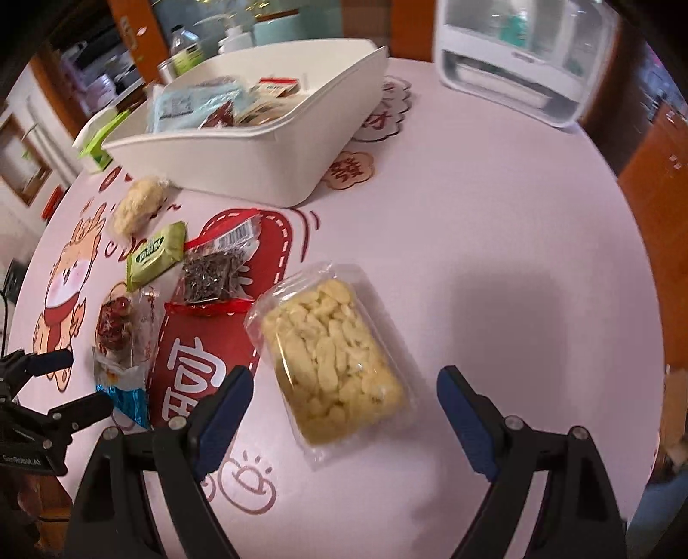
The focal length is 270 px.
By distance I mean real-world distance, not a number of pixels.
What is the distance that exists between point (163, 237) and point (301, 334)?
166 mm

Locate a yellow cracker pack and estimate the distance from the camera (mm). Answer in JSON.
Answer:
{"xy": [333, 357], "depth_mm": 131}

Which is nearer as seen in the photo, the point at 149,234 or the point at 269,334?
the point at 269,334

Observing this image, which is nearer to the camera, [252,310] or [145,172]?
[252,310]

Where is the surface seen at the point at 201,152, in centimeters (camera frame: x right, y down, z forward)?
(-10.9, -11.0, 15.8)

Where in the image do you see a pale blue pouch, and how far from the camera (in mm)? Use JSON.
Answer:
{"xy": [194, 105], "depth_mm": 217}

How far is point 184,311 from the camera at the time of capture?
177mm

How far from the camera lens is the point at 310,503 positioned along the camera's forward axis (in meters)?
0.126

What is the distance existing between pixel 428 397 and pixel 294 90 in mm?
410

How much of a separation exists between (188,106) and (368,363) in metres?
0.342

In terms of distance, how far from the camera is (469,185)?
0.689 ft

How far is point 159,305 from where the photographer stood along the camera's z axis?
0.606 feet

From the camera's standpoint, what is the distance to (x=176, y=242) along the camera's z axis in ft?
0.642

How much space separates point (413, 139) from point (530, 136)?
0.197 metres

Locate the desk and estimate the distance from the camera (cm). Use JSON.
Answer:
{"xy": [495, 258], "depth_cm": 18.1}

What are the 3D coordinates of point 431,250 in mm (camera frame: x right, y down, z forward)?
(65, -34, 186)

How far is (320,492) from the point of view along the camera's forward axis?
0.129 metres

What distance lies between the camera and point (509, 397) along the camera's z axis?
0.142 meters

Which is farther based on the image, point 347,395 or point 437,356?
point 437,356

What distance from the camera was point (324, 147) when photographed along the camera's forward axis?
0.191 meters

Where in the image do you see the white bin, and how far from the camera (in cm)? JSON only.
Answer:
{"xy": [258, 168], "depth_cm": 16.1}
